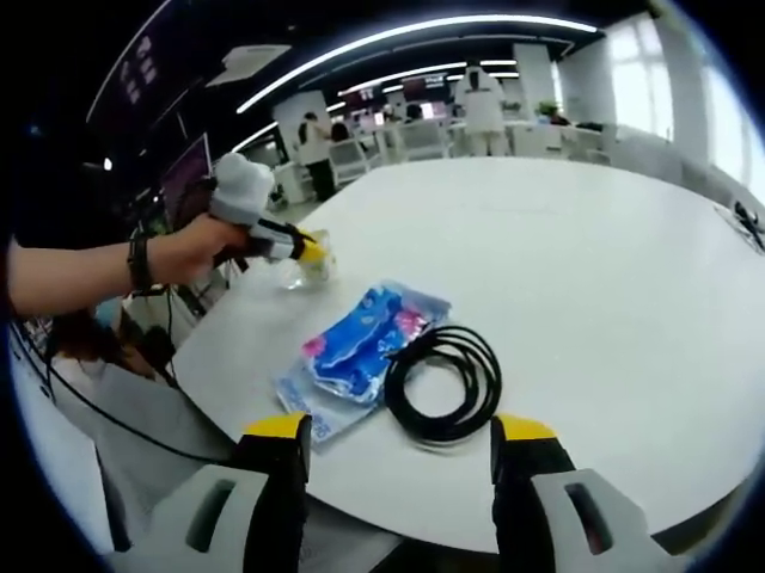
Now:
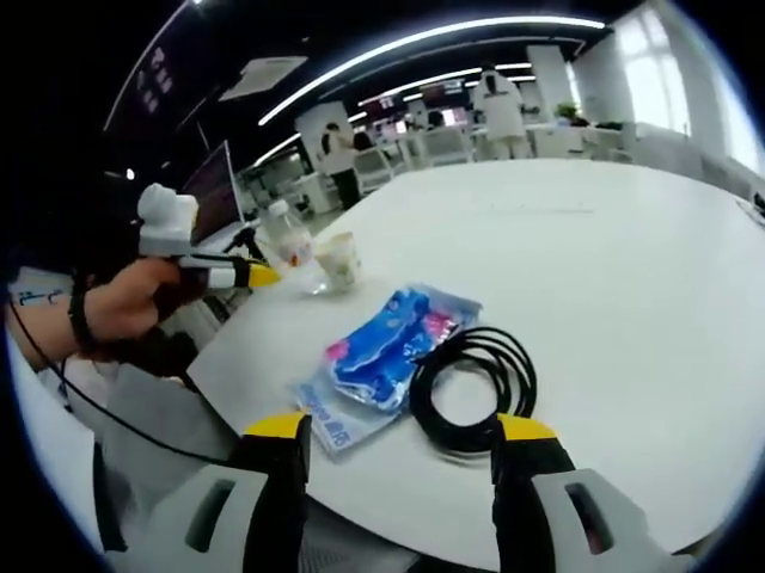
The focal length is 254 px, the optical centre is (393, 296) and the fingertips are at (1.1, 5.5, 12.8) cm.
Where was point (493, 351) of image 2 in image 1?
[461, 348]
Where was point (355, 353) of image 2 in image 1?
[332, 350]
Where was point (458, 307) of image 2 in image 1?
[428, 305]
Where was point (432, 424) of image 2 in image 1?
[405, 415]
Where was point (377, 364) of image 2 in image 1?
[353, 360]
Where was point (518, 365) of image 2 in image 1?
[484, 361]
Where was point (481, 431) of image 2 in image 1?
[451, 422]
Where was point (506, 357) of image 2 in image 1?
[473, 353]
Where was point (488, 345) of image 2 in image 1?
[456, 342]
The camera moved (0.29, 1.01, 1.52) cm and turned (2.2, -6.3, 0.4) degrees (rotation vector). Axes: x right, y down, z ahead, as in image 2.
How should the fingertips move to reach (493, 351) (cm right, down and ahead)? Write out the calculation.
Same point in image 1: (461, 348)
Lens distortion: small
Corrected for the turn = (461, 348) rotated by (-2.2, 6.3, -0.4) degrees = (493, 360)
Shift in y = 360 − 351 = 9 px, too small to triangulate
Depth ≈ 21.8 cm
Right of the camera ≈ 9.3 cm
Down from the camera ≈ 5.1 cm
From the fingertips = (right, down, depth) − fingertips = (9.3, 5.1, 21.8) − (1.1, 5.5, 12.8) = (8.2, -0.4, 9.0) cm
If I closed now, would that point be between the fingertips? no
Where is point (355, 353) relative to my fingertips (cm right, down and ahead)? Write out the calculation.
Same point in image 1: (332, 350)
Lens distortion: small
Corrected for the turn = (332, 350) rotated by (-2.2, 6.3, -0.4) degrees = (361, 359)
Shift in x = 361 − 355 = 6 px, too small to triangulate
Depth ≈ 25.9 cm
Right of the camera ≈ -4.0 cm
Down from the camera ≈ 6.0 cm
From the fingertips = (right, down, depth) − fingertips = (-4.0, 6.0, 25.9) − (1.1, 5.5, 12.8) = (-5.1, 0.5, 13.1) cm
If I closed now, would that point be between the fingertips? no
